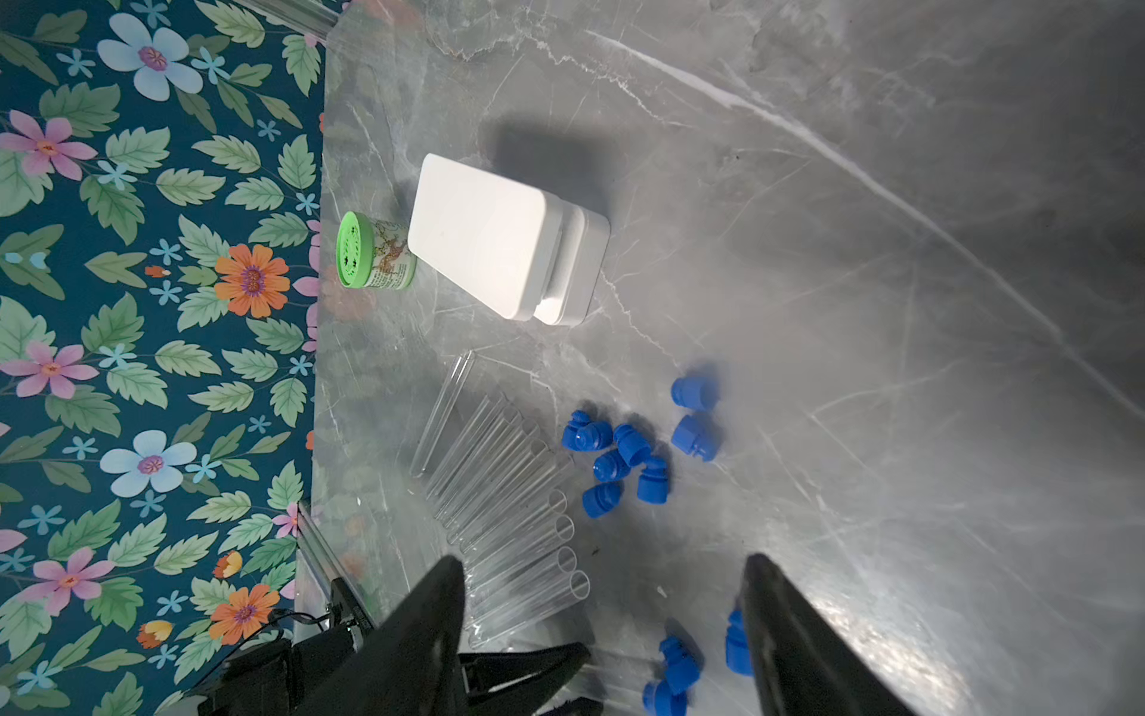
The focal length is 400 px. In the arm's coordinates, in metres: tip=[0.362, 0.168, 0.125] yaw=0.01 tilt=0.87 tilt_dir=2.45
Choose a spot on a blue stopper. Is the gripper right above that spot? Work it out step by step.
Blue stopper: pixel (693, 391)
Going straight down, the gripper lands at: (763, 484)
Error right in the image ≈ -0.025 m
Error up in the image ≈ 0.037 m
Image right, in the arm's axes = (cos(yaw), sin(yaw)) = (cos(0.01), sin(0.01)) = (1.000, 0.010)
Image up, in the arm's axes = (-sin(yaw), cos(yaw)) = (-0.010, 1.000)
Move = error right × image right + error up × image up = -0.025 × (1.000, 0.010) + 0.037 × (-0.010, 1.000) = (-0.025, 0.037) m
Goal = tip + move = (0.362, 0.168) + (-0.025, 0.037) = (0.337, 0.205) m
Distance to move = √((-0.025)² + 0.037²) = 0.045 m
Lined up (within 0.02 m)? 0.045 ≥ 0.02, so no
